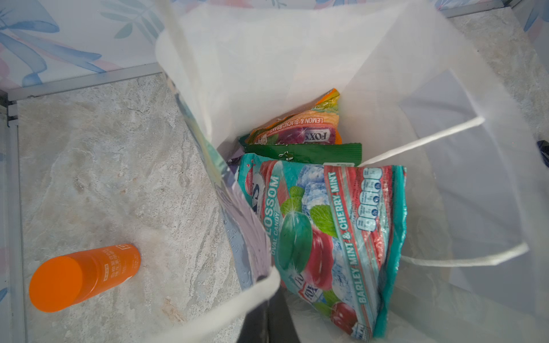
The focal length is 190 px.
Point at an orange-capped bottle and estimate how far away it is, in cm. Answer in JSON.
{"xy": [73, 276], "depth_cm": 20.2}
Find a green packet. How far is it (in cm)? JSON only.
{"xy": [344, 155], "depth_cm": 17.3}
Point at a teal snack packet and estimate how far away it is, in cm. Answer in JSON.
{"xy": [330, 212], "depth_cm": 14.6}
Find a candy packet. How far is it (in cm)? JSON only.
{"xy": [311, 125], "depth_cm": 19.7}
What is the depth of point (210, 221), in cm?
32.6
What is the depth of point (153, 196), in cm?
32.7
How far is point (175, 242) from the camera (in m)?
0.315
